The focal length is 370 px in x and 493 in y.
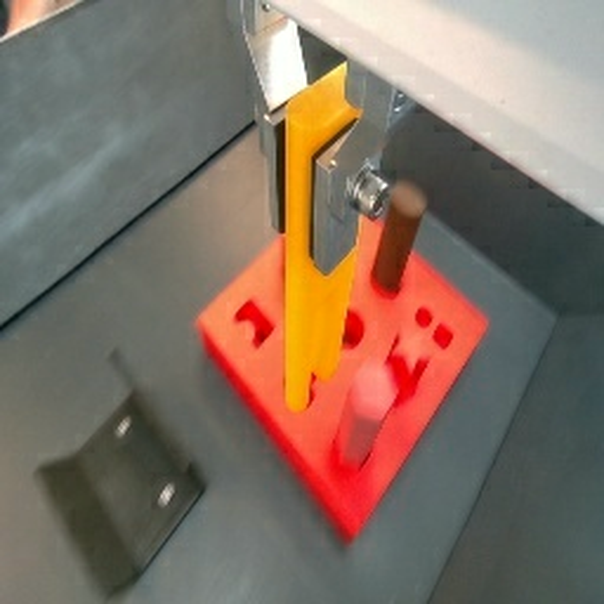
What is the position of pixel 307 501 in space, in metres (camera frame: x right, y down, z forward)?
(0.013, 0.152, 0.372)

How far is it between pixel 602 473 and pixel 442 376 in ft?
0.464

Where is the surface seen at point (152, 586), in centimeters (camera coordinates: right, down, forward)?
(-13.3, 19.9, 33.9)

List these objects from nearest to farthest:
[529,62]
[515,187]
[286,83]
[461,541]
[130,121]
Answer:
1. [529,62]
2. [286,83]
3. [461,541]
4. [515,187]
5. [130,121]

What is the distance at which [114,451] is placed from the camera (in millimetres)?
382

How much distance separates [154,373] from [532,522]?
0.397 m

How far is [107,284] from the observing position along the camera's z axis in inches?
18.73

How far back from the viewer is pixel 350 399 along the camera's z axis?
269mm

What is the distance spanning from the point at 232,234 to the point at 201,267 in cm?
5.7

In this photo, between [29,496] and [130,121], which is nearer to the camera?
[29,496]

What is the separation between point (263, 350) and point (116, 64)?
1.221 ft

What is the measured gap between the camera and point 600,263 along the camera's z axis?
41.4 cm

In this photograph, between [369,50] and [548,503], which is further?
[548,503]

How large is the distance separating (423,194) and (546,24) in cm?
49.8

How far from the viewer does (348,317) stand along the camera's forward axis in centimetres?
41.5

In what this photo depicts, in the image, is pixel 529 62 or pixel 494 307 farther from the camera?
pixel 494 307

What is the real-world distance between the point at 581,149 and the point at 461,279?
0.462 m

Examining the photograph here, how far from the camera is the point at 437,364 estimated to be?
1.258ft

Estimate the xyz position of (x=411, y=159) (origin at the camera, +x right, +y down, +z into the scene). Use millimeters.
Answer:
(167, -153, 523)

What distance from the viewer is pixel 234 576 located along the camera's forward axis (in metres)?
0.344

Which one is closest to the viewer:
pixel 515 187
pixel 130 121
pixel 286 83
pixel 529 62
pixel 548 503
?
pixel 529 62

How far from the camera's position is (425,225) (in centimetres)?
52.8

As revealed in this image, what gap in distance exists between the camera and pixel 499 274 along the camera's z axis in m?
0.494
